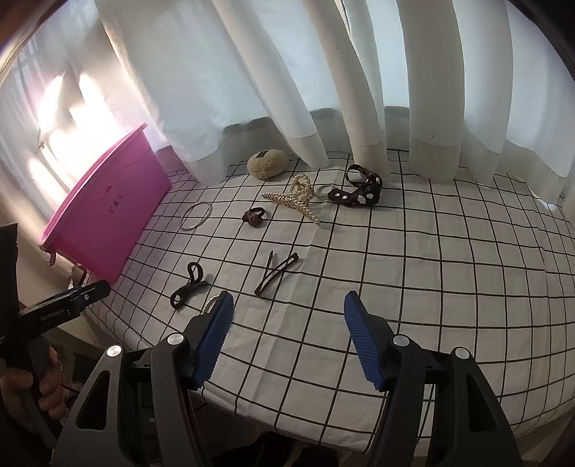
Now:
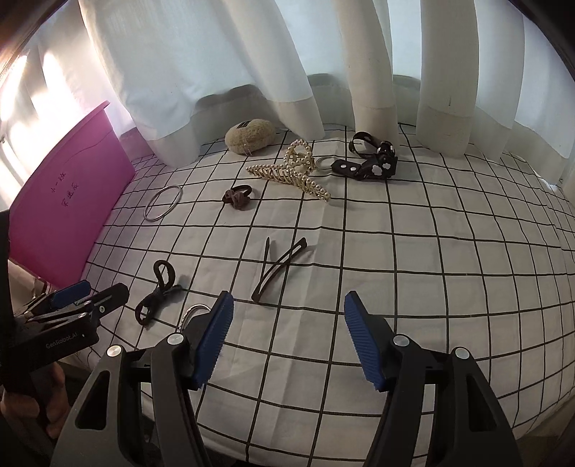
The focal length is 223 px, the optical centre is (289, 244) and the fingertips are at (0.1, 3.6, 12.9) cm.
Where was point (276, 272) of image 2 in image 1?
[274, 276]
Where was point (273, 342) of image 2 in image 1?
[266, 325]
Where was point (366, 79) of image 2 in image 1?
[354, 121]
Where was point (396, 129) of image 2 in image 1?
[387, 160]
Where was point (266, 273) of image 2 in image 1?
[267, 276]
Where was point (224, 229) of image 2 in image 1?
[242, 241]
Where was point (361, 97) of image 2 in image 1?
[353, 135]
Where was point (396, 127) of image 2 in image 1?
[386, 158]
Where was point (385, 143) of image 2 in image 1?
[372, 175]
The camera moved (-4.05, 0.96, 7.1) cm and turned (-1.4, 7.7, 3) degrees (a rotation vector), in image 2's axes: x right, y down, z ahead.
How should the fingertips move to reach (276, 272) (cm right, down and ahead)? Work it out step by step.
Match in image 1: (274, 276)
Lens distortion: small
Without the rotation = (274, 276) rotated by (1.4, -7.7, -3) degrees = (245, 273)
Disparity in x = 245 − 276 = -31 px
Pixels from centre = 245 − 289 = -44 px
Depth = (focal length × move right − pixels from centre × move ahead) ÷ disparity = (223 × (-4.05) − (-44) × 7.1) ÷ (-31) = (-903.15 − (-312.4)) ÷ (-31) = -590.75 ÷ (-31) = 19.1 cm
Right of the camera = (x − centre x) × depth ÷ focal length = (276 − 289) × 19.1 ÷ 223 = -1.1 cm
Down from the camera = (y − centre y) × depth ÷ focal length = (272 − 244) × 19.1 ÷ 223 = 2.4 cm
From the fingertips = (right, down, depth) − fingertips = (-1.1, 2.4, 19.1) − (0.1, 3.6, 12.9) = (-1.2, -1.2, 6.2) cm
Would the fingertips close on that exact spot? no
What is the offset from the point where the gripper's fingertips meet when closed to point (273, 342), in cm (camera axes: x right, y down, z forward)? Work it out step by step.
Match in image 1: (266, 325)
Lens distortion: small
Without the rotation = (266, 325) rotated by (1.4, -7.7, -3) degrees = (240, 322)
Disparity in x = 240 − 273 = -33 px
Pixels from centre = 240 − 289 = -49 px
Depth = (focal length × move right − pixels from centre × move ahead) ÷ disparity = (223 × (-4.05) − (-49) × 7.1) ÷ (-33) = (-903.15 − (-347.9)) ÷ (-33) = -555.25 ÷ (-33) = 16.8 cm
Right of the camera ≈ -1.3 cm
Down from the camera ≈ 7.9 cm
From the fingertips = (right, down, depth) − fingertips = (-1.3, 7.9, 16.8) − (0.1, 3.6, 12.9) = (-1.4, 4.3, 3.9) cm
Would the fingertips close on that exact spot? no
